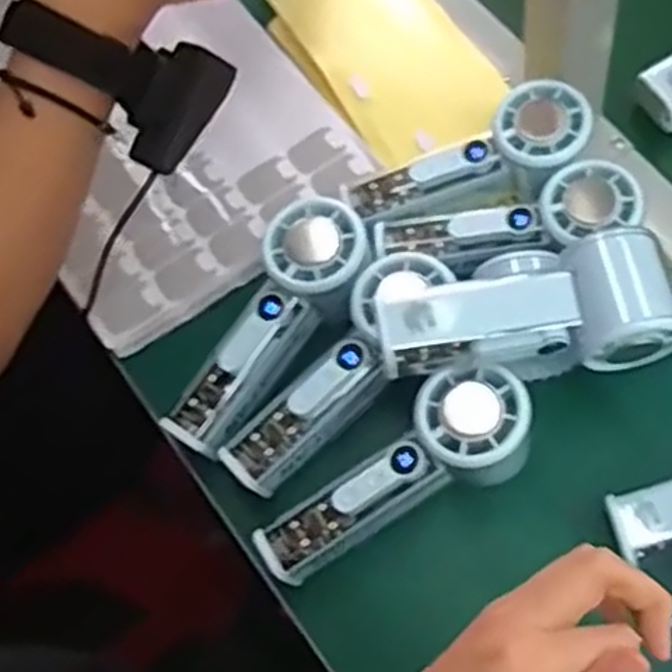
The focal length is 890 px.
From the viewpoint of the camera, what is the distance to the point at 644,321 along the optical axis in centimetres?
41.2

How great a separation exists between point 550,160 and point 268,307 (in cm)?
17.9

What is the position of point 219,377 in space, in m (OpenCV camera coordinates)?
(-0.059, 0.023, 0.504)

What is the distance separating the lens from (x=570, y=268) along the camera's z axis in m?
0.441

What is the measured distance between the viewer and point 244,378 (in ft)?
1.656

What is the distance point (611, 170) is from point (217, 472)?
0.274m

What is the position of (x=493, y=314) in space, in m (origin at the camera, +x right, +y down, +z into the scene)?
(0.078, -0.011, 0.433)

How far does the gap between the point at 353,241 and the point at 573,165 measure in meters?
0.131

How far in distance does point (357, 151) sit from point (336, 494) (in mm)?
237

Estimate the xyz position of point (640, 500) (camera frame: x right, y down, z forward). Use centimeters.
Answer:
(15.8, 8.6, 44.0)

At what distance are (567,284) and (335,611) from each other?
8.47 inches

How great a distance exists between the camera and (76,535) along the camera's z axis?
87.2cm

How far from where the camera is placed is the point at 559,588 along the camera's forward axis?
1.063 feet

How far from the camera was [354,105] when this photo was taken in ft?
1.965

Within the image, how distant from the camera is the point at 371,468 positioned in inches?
17.86

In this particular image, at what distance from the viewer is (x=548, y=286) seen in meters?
0.438

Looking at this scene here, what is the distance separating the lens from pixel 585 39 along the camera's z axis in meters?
0.506

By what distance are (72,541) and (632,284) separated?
626mm
